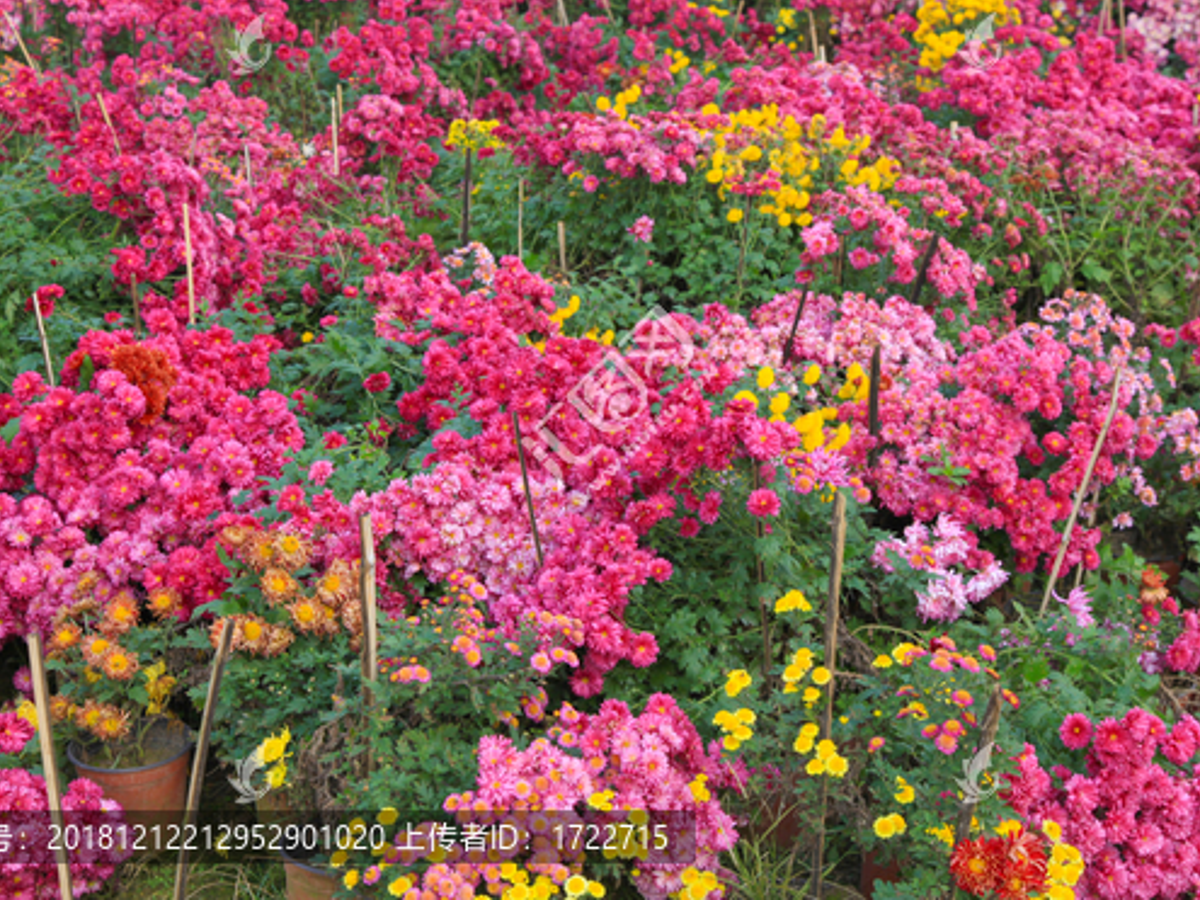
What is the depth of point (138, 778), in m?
2.746
